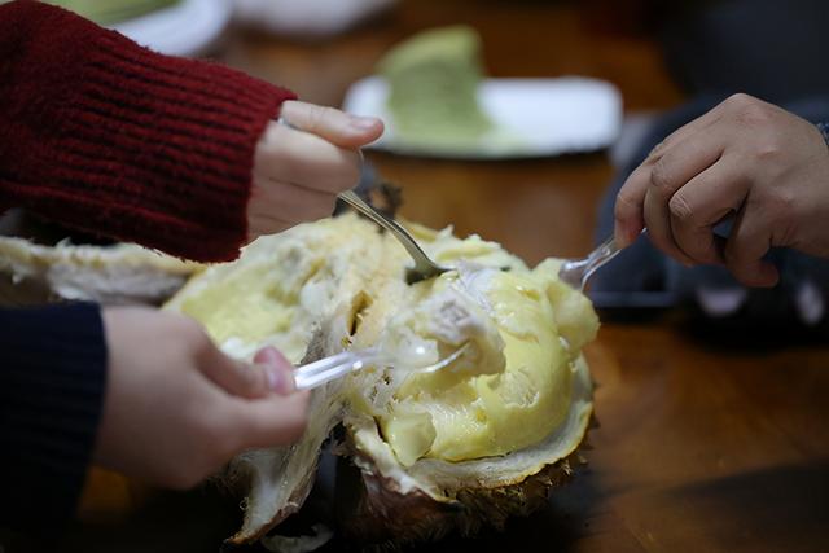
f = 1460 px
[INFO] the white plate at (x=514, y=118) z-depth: 39.8 inches
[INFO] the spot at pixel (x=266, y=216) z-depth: 22.0 inches
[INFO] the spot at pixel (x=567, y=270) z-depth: 25.7 inches
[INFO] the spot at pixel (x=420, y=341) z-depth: 21.6 inches
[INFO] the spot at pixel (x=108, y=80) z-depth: 22.4 inches
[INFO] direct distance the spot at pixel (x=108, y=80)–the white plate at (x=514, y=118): 19.0 inches
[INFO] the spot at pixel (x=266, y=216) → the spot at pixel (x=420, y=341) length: 3.0 inches
